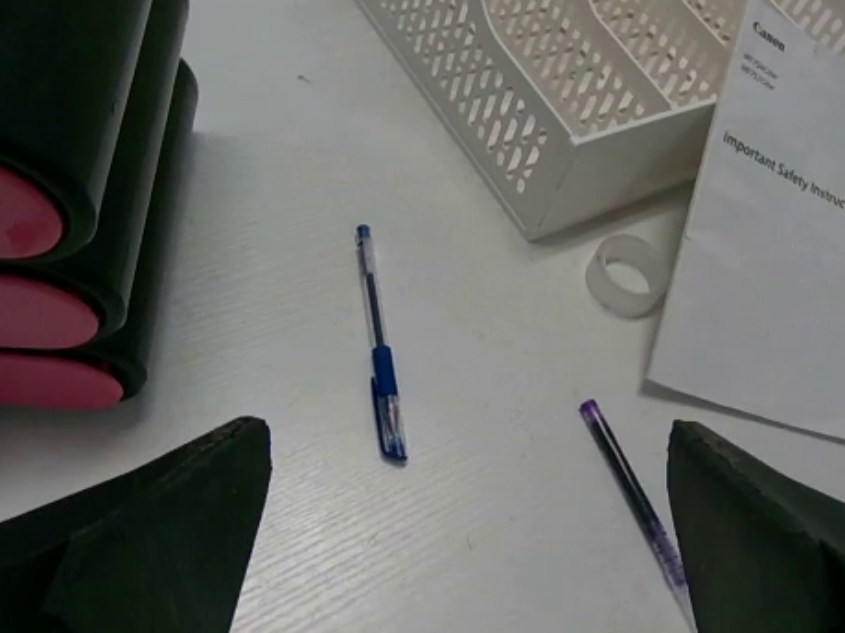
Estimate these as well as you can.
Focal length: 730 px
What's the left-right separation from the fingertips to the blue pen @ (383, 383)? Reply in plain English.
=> Something like 5.3 cm to the left.
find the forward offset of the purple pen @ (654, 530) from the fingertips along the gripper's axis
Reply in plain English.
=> 9.2 cm from the fingertips.
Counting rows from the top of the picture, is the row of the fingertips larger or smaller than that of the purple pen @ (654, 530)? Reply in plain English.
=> The row number is smaller for the fingertips.
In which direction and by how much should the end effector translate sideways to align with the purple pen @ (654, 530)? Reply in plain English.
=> Probably 9.3 cm to the right.
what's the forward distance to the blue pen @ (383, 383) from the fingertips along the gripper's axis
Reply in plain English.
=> Around 15.2 cm forward.
